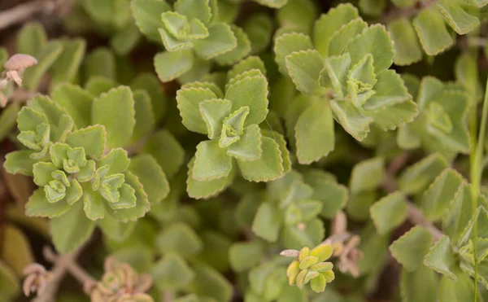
Q: I'm curious how wide the green leaf at pixel (315, 133) is. Answer in a sentence.
A: In reality, the green leaf at pixel (315, 133) is 1.8 cm wide.
Q: The fleshy leaf at pixel (116, 115) — how wide is it in reality? Answer in a sentence.
A: Edge to edge, the fleshy leaf at pixel (116, 115) spans 1.9 cm.
Q: Find the distance between the green leaf at pixel (315, 133) and the rosette of leaves at pixel (84, 164). Answer in a sentence.
A: The real-world distance between the green leaf at pixel (315, 133) and the rosette of leaves at pixel (84, 164) is approximately 9.9 cm.
Q: Give me the width of the rosette of leaves at pixel (84, 164), please. Answer in a sentence.
A: The rosette of leaves at pixel (84, 164) is approximately 6.5 cm in width.
Q: What is the depth value of the fleshy leaf at pixel (116, 115)? Answer in a sentence.
A: From the viewpoint of this photo, the fleshy leaf at pixel (116, 115) is 34.4 cm away.
Q: The rosette of leaves at pixel (84, 164) is how far from the camera? Answer in a sentence.
A: The camera is separated from the rosette of leaves at pixel (84, 164) by 31.9 cm.
